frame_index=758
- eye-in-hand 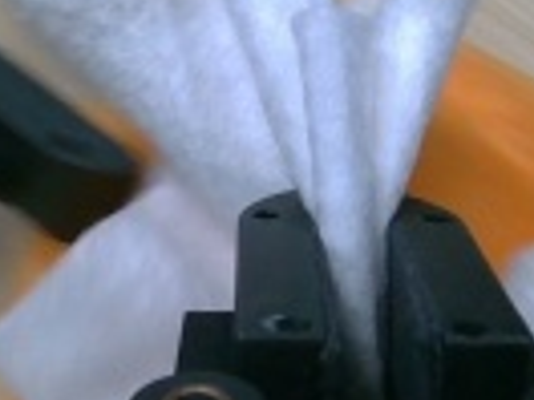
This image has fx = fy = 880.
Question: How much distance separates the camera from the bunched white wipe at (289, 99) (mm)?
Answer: 115 millimeters

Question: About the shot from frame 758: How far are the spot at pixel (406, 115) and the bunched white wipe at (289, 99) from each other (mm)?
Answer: 15 millimeters

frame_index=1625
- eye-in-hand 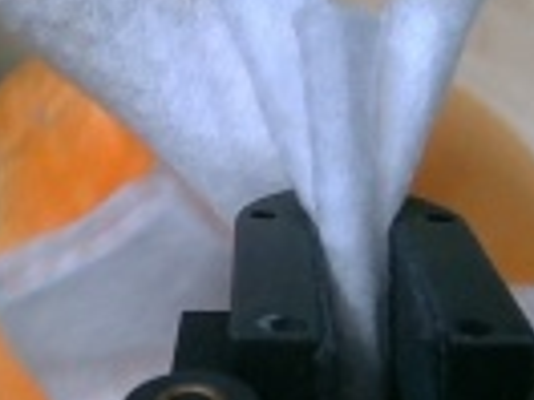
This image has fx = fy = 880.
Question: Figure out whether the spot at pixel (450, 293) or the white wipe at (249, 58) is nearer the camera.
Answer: the spot at pixel (450, 293)

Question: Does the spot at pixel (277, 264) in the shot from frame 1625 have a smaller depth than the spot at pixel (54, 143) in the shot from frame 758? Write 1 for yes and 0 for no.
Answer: 1

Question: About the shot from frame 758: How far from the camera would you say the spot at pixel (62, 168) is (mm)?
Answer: 112 millimeters

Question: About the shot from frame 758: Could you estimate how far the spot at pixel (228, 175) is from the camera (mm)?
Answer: 116 millimeters

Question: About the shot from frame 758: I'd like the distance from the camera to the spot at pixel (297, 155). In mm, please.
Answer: 109 millimeters

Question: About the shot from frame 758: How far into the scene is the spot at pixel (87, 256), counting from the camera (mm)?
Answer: 113 millimeters

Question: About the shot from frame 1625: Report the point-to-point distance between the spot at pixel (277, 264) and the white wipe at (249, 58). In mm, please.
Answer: 39 millimeters

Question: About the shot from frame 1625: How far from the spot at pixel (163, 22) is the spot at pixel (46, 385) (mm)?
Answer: 49 millimeters

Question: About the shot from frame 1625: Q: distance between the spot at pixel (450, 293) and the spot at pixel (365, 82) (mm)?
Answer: 38 millimeters

